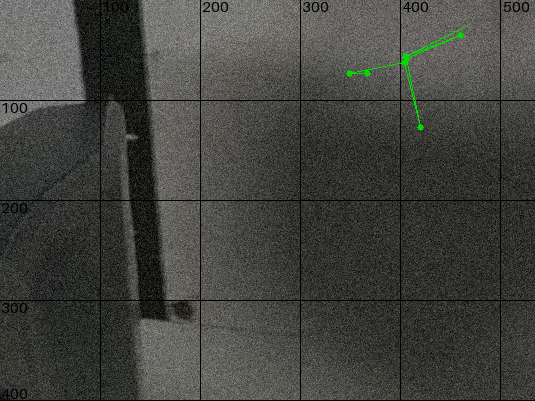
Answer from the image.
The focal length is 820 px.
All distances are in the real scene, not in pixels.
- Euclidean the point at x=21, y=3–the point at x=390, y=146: 0.11 m
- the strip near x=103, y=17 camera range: 0.22 m
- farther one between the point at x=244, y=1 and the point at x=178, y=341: The point at x=178, y=341
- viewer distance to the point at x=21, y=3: 0.22 m
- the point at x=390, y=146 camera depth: 0.23 m
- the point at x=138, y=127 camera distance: 0.24 m
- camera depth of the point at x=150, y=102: 0.24 m
